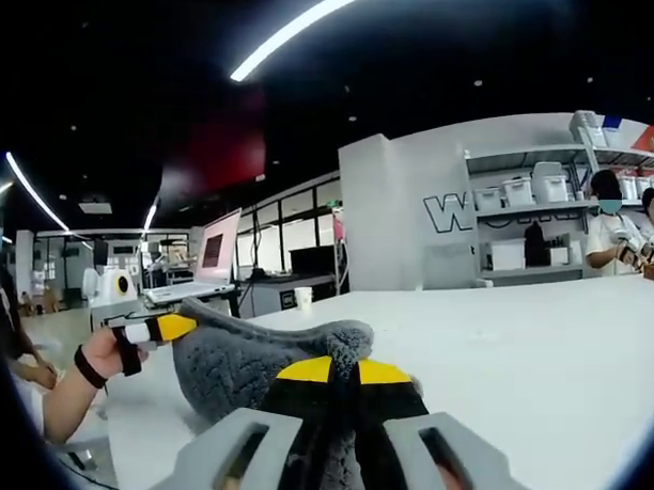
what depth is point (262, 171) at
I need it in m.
0.597
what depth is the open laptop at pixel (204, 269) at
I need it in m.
0.772
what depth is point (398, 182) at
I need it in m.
2.748
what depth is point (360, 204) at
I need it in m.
2.904
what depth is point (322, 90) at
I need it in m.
2.058
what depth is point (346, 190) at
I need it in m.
3.028
